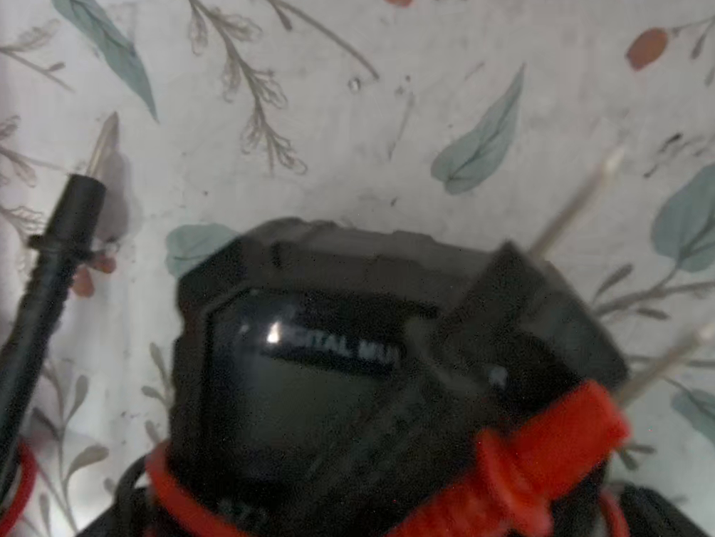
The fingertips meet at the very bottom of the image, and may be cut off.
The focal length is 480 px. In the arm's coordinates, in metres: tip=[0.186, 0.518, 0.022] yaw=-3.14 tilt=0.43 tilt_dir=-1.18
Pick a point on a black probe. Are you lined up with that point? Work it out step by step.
Black probe: at (65, 241)
Going straight down, the gripper lands at: (410, 480)
Gap right in the picture ≈ -0.073 m
Gap up in the picture ≈ 0.050 m
Picture right, in the arm's axes = (cos(yaw), sin(yaw)) = (cos(-3.14), sin(-3.14)) = (-1.000, -0.002)
Picture up, in the arm's axes = (-sin(yaw), cos(yaw)) = (0.002, -1.000)
Move = gap right × picture right + gap up × picture up = -0.073 × (-1.000, -0.002) + 0.050 × (0.002, -1.000) = (0.073, -0.050) m
Goal = tip + move = (0.186, 0.518) + (0.073, -0.050) = (0.259, 0.468) m
Length of the move = √(0.073² + (-0.050)²) = 0.088 m
Lined up (within 0.02 m)? 0.088 ≥ 0.02, so no
